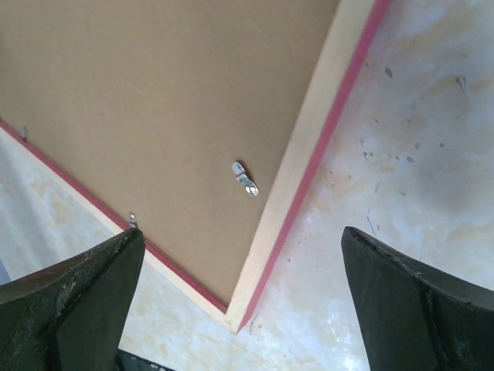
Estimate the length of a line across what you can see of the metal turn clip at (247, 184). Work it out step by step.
Real span ≈ 2.7 cm
Opposite edges: (233, 163), (256, 196)
Span in pixels = √((256 − 233)² + (196 − 163)²) = 40 px
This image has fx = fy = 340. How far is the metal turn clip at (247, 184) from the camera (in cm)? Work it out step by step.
Distance = focal length × real span / span in pixels = 340 × 2.7 / 40 = 23.0 cm
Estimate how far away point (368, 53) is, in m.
0.155
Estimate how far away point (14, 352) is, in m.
0.066
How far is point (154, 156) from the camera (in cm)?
26.9
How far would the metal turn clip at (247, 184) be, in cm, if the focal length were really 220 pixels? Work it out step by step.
Distance = focal length × real span / span in pixels = 220 × 2.7 / 40 = 14.8 cm
